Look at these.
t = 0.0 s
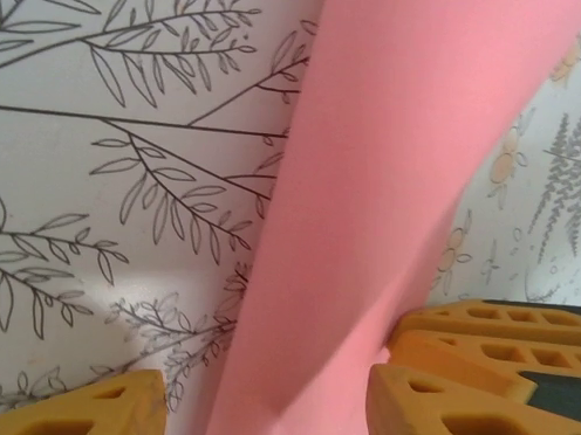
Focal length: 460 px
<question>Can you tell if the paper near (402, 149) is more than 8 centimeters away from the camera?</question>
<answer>yes</answer>
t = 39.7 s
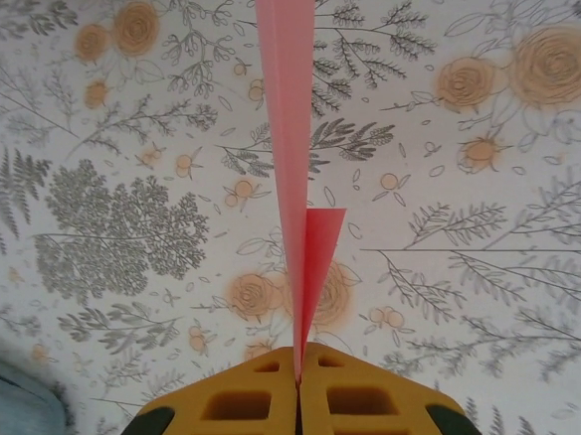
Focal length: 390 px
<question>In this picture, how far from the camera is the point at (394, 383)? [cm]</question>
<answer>7.1 centimeters</answer>
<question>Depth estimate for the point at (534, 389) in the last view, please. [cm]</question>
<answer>19.8 centimeters</answer>
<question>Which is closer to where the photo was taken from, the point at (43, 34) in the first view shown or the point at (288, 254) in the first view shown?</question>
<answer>the point at (43, 34) in the first view shown</answer>
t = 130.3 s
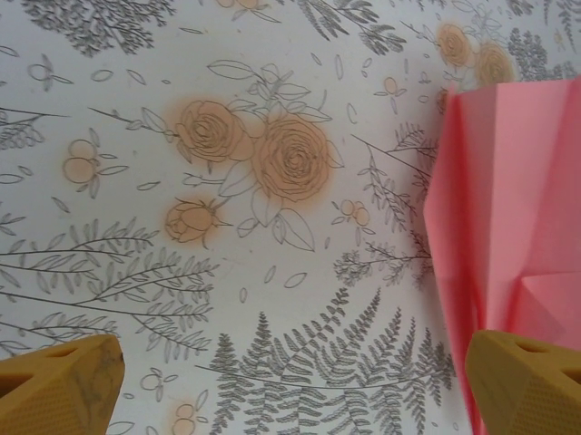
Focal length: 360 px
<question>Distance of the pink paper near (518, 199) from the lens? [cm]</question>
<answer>18.2 centimeters</answer>
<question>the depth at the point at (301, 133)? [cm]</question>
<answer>17.4 centimeters</answer>
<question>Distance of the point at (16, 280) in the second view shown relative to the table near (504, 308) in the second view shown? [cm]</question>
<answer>35.3 centimeters</answer>
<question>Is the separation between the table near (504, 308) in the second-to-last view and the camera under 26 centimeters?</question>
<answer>yes</answer>
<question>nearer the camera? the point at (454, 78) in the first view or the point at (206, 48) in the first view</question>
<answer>the point at (206, 48) in the first view</answer>
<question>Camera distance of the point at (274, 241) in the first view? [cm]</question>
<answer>10.5 centimeters</answer>
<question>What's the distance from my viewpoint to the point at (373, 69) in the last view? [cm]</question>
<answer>19.6 centimeters</answer>
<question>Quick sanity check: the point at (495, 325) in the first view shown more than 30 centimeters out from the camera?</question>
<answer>no</answer>
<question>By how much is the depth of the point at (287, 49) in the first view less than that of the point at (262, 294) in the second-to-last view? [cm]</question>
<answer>15.4 centimeters</answer>
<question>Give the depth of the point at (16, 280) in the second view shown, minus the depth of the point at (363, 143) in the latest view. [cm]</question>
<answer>12.4 centimeters</answer>
